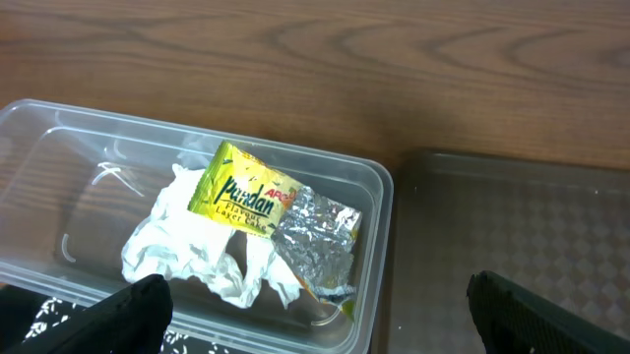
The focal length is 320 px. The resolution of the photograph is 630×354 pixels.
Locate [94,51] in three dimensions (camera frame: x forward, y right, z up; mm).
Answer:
(417, -295, 166)

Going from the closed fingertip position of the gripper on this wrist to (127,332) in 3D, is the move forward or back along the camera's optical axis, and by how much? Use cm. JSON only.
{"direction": "back", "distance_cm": 1.9}

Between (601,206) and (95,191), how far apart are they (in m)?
0.502

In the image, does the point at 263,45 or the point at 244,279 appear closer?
the point at 244,279

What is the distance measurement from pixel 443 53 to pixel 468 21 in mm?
64

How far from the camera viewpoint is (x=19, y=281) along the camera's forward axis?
23.7 centimetres

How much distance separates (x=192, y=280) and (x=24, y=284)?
0.393 feet

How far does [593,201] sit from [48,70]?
2.088 feet

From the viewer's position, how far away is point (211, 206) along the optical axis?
9.11 inches

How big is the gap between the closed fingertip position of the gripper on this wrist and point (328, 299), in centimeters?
12.1

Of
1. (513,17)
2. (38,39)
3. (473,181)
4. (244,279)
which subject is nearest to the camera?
(244,279)

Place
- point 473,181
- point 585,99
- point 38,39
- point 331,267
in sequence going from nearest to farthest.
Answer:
point 331,267 → point 473,181 → point 585,99 → point 38,39

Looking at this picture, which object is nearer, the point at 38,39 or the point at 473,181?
the point at 473,181

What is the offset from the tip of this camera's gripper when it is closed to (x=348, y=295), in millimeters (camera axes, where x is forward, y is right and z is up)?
(114, 21, -44)

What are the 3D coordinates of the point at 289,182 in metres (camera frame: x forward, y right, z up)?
(0.243, -0.021, -0.004)

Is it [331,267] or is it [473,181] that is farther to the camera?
[473,181]

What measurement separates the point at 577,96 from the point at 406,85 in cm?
18.4

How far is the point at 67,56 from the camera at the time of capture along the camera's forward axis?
0.416m

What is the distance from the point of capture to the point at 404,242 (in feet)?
0.958

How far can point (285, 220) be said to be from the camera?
0.789ft

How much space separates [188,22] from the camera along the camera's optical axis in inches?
16.81

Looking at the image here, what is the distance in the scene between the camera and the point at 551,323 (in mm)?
64

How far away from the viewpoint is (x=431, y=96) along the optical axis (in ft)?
1.166

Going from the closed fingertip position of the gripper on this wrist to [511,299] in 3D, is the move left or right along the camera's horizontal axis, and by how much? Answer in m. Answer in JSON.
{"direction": "right", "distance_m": 0.048}

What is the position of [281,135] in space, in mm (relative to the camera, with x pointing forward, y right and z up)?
(347, -40, 46)

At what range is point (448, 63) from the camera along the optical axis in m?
0.373

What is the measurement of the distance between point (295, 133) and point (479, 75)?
221 mm
